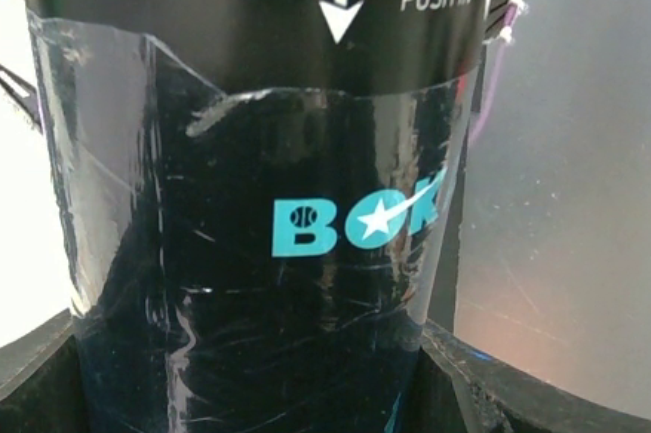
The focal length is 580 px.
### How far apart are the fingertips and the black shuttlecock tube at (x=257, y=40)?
10 centimeters

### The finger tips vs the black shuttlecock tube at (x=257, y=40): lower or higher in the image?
lower

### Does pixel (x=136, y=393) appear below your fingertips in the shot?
yes

